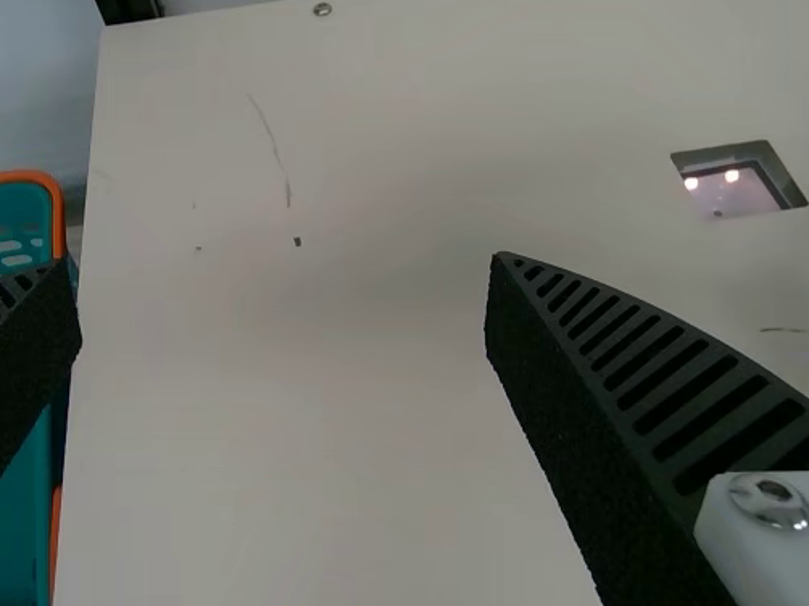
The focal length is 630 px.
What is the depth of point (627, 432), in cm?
7.4
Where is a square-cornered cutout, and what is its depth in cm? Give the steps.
Location: (732, 181)
Edge pixels: (685, 188), (788, 172)
Size in the image = √((788 - 685)² + (188 - 172)²) = 104 px
Actual size ≈ 6.2 cm
Depth = focal length · actual size / size in the image = 630 · 6.2 / 104 = 37.6 cm
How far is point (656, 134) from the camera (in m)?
0.387
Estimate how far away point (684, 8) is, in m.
0.443
